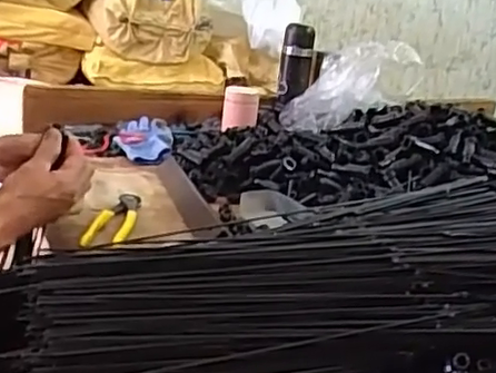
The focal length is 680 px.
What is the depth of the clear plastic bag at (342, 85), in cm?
130.7
